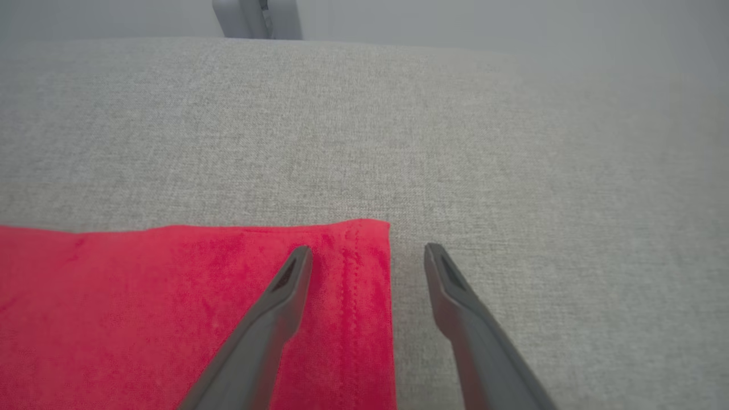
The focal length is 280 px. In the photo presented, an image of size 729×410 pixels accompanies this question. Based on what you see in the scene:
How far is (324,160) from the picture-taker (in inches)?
5.09

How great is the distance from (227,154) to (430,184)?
9.4 cm

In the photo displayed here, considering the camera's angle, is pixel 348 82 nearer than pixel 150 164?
No

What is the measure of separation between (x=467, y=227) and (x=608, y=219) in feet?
0.214

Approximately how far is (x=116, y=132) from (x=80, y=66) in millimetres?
72

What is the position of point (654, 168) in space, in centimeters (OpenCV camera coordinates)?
(14.5, -2.9, 13.4)

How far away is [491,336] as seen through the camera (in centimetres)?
6.7

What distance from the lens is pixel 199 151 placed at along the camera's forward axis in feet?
0.424

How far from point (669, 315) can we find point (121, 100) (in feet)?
0.892

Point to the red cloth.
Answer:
(142, 296)

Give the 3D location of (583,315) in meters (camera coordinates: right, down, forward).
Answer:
(0.083, 0.034, 0.104)

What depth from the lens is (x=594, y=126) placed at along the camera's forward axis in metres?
0.144

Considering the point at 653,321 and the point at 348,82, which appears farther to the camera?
the point at 348,82

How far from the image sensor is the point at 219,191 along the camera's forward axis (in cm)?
12.0

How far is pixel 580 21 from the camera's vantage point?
1.138 feet

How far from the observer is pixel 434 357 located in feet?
0.315

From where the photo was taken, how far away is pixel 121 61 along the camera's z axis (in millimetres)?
159

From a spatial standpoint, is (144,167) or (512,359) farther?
(144,167)
